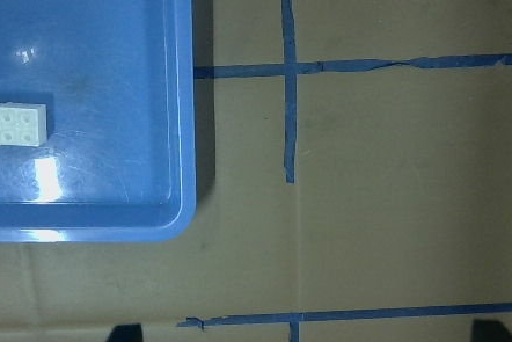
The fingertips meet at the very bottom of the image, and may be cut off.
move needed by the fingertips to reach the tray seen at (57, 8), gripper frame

Move 18.0 cm left, 13.2 cm up and 29.1 cm forward.

